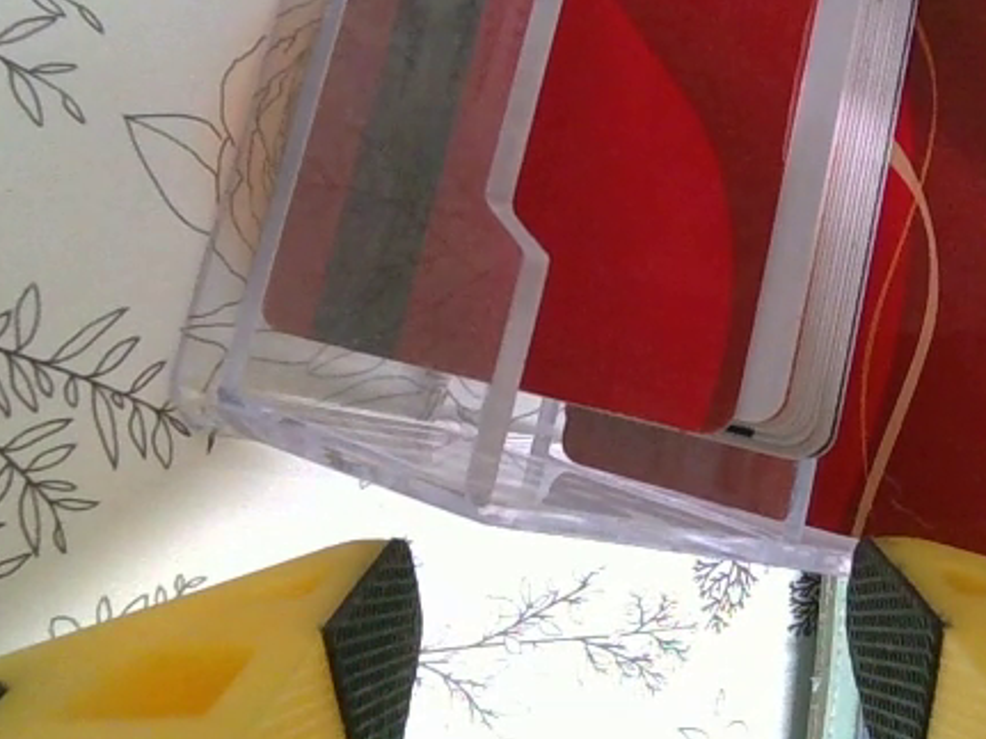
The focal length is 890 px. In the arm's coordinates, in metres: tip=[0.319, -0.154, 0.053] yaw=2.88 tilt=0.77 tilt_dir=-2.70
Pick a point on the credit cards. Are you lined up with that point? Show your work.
Credit cards: pixel (678, 46)
Spot straight below the gripper: (468, 502)
Offset right in the image ≈ 0.002 m
Offset up in the image ≈ 0.055 m
Image right, in the arm's axes = (cos(yaw), sin(yaw)) = (cos(2.88), sin(2.88)) = (-0.966, 0.259)
Image up, in the arm's axes = (-sin(yaw), cos(yaw)) = (-0.259, -0.966)
Move = offset right × image right + offset up × image up = 0.002 × (-0.966, 0.259) + 0.055 × (-0.259, -0.966) = (-0.016, -0.053) m
Goal = tip + move = (0.319, -0.154) + (-0.016, -0.053) = (0.303, -0.207) m
Distance to move = √((-0.016)² + (-0.053)²) = 0.055 m
Lined up (within 0.02 m)? 0.055 ≥ 0.02, so no
